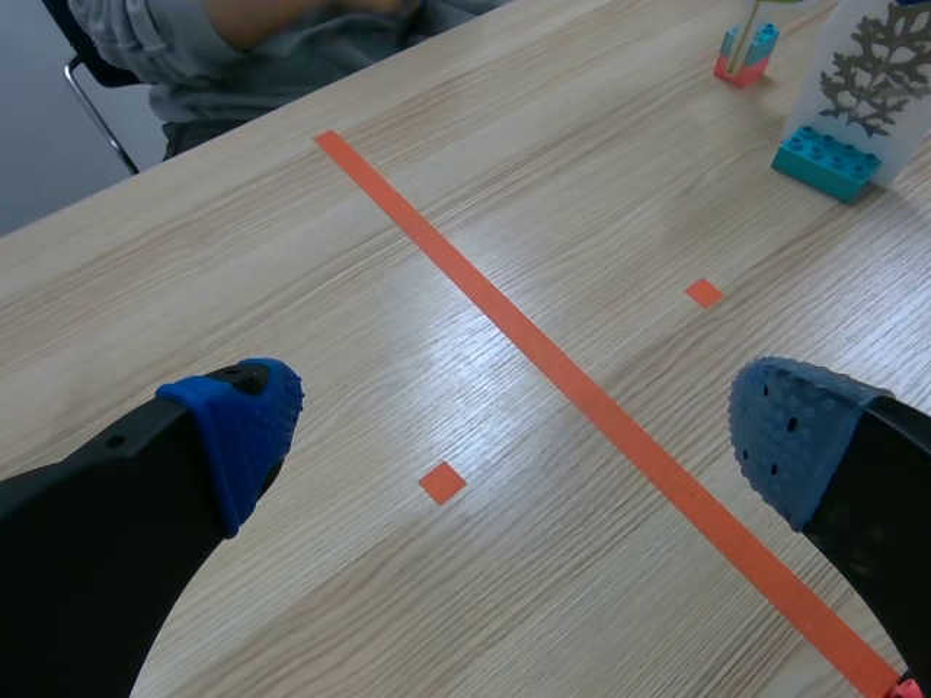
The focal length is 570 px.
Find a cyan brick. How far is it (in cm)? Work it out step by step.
Location: (826, 160)
Opposite edges: (783, 142), (869, 184)
Apparent size = sqrt((869 - 783)^2 + (184 - 142)^2) = 96 px
Physical size ≈ 6.7 cm
Distance from the camera = focal length * physical size / apparent size = 570 * 6.7 / 96 = 39.8 cm
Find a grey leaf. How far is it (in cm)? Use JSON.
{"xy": [861, 80], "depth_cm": 38.7}
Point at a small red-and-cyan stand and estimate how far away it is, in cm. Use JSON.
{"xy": [746, 51], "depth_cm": 48.6}
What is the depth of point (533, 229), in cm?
42.7
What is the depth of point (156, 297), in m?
0.416
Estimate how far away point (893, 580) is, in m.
0.080
